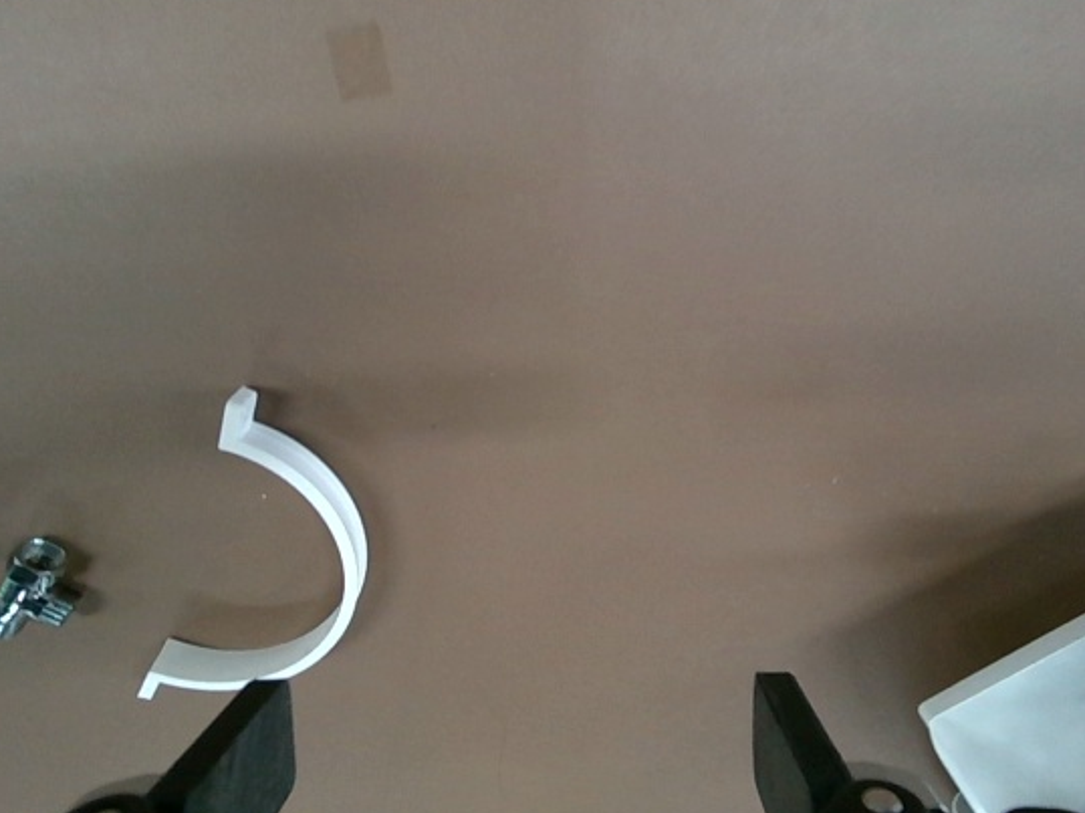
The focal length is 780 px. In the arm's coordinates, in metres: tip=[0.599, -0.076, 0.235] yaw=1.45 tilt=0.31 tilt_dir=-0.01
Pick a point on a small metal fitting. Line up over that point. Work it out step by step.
Small metal fitting: pixel (27, 588)
Spot straight below the gripper: (536, 336)
Offset right in the picture ≈ -0.275 m
Offset up in the picture ≈ -0.124 m
Picture right, in the arm's axes = (cos(yaw), sin(yaw)) = (cos(1.45), sin(1.45)) = (0.121, 0.993)
Picture up, in the arm's axes = (-sin(yaw), cos(yaw)) = (-0.993, 0.121)
Move = offset right × picture right + offset up × picture up = -0.275 × (0.121, 0.993) + (-0.124) × (-0.993, 0.121) = (0.090, -0.288) m
Goal = tip + move = (0.599, -0.076) + (0.090, -0.288) = (0.689, -0.364) m
Length of the move = √(0.090² + (-0.288)²) = 0.302 m
Already lined up (within 0.02 m)? 0.302 ≥ 0.02, so no
